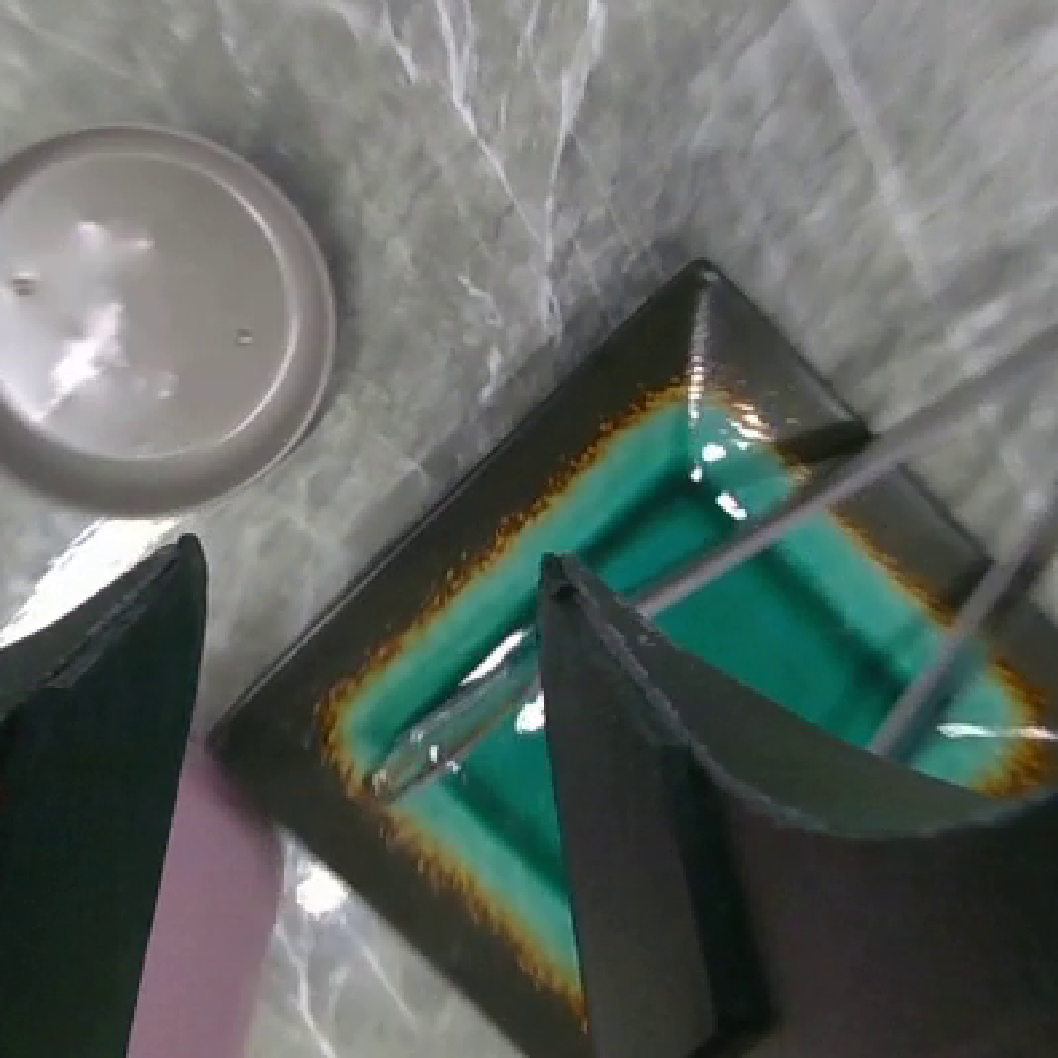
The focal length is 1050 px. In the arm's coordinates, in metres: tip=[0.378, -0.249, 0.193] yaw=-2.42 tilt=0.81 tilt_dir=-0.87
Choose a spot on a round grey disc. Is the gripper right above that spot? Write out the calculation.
Round grey disc: at (129, 314)
Going straight down, the gripper lands at: (387, 464)
Gap right in the picture ≈ -0.078 m
Gap up in the picture ≈ 0.046 m
Picture right, in the arm's axes = (cos(yaw), sin(yaw)) = (cos(-2.42), sin(-2.42)) = (-0.751, -0.661)
Picture up, in the arm's axes = (-sin(yaw), cos(yaw)) = (0.661, -0.751)
Move = gap right × picture right + gap up × picture up = -0.078 × (-0.751, -0.661) + 0.046 × (0.661, -0.751) = (0.089, 0.017) m
Goal = tip + move = (0.378, -0.249) + (0.089, 0.017) = (0.467, -0.232) m
Distance to move = √(0.089² + 0.017²) = 0.091 m
Lined up (within 0.02 m)? 0.091 ≥ 0.02, so no
